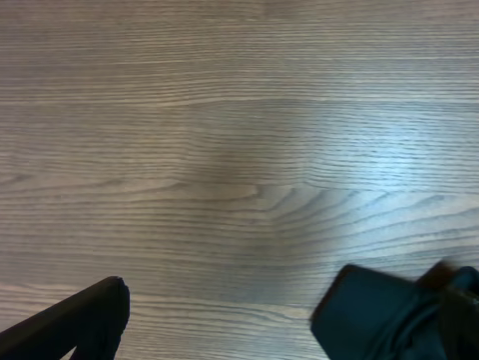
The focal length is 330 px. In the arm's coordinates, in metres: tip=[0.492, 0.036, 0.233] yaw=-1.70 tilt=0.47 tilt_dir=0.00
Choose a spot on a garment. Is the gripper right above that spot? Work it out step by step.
Garment: pixel (380, 315)
Where the gripper would land: (300, 217)
Gap right in the picture ≈ 0.076 m
Gap up in the picture ≈ -0.090 m
Picture right, in the arm's axes = (cos(yaw), sin(yaw)) = (cos(-1.70), sin(-1.70)) = (-0.129, -0.992)
Picture up, in the arm's axes = (-sin(yaw), cos(yaw)) = (0.992, -0.129)
Move = gap right · picture right + gap up · picture up = 0.076 · (-0.129, -0.992) + (-0.090) · (0.992, -0.129) = (-0.099, -0.064) m
New position = tip + move = (0.492, 0.036) + (-0.099, -0.064) = (0.393, -0.028) m
Length of the move = √((-0.099)² + (-0.064)²) = 0.118 m
Lined up (within 0.02 m)? 0.118 ≥ 0.02, so no
